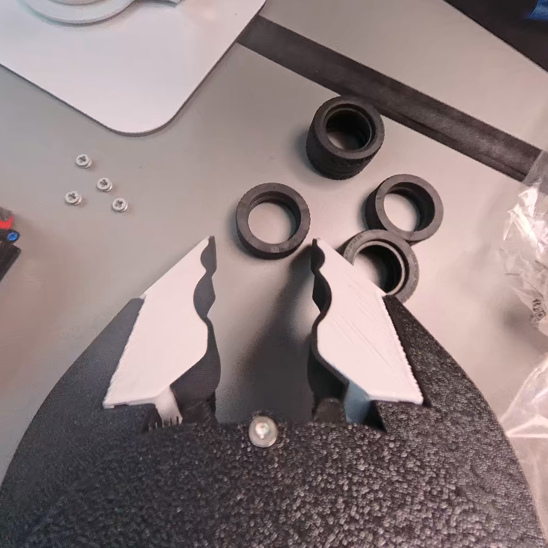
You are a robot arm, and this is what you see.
whether the surface at 316,128 is farther from the viewer than the surface at 509,53
Return a boolean.
false
whether the surface at 414,226 is farther from the viewer than the surface at 132,330
Return a boolean.
true
Give me the range from the camera to the surface at 240,268. I need it in centimeters. Leave out the unit.
15.1
Is the surface at 330,131 nearer than 10 cm to the camera or not? Return a boolean.
false
